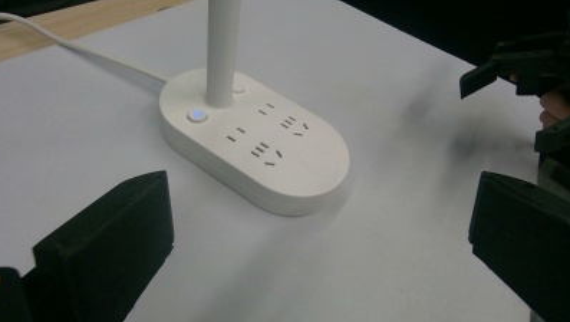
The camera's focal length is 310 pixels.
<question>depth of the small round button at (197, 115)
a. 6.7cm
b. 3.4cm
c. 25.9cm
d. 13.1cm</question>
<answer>c</answer>
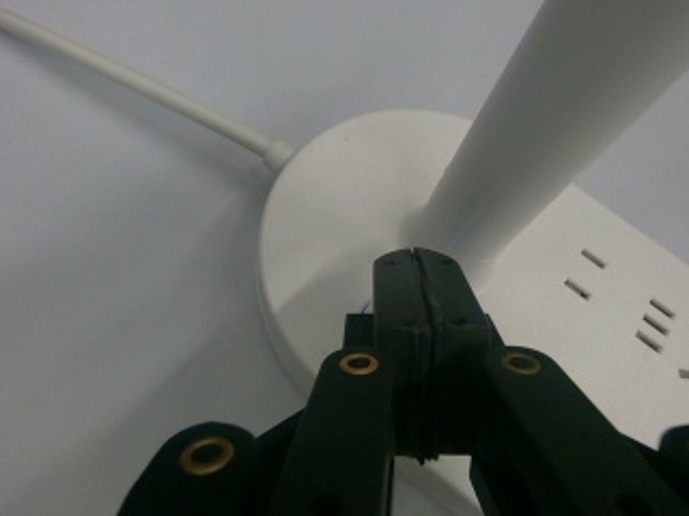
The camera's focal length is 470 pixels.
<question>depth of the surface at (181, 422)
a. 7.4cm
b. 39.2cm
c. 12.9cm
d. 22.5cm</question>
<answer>c</answer>
